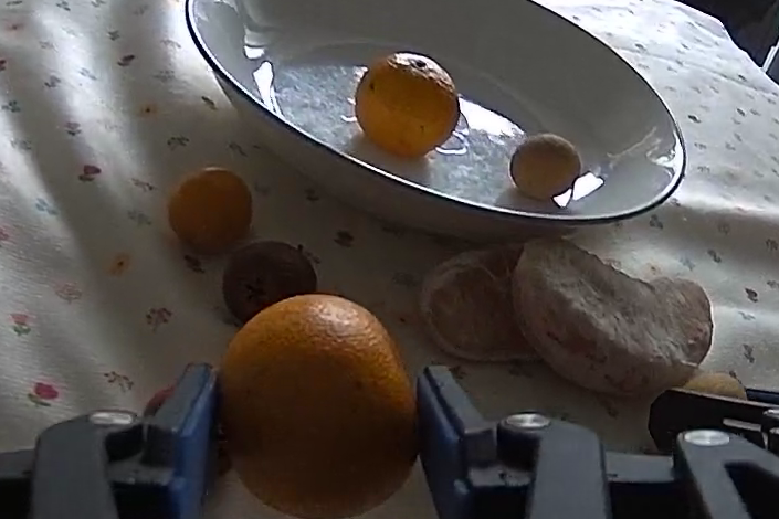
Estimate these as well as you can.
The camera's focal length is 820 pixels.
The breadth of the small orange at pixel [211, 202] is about 2.5 cm.
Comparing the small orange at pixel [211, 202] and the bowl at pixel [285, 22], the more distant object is the bowl.
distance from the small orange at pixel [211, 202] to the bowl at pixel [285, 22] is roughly 13.7 cm
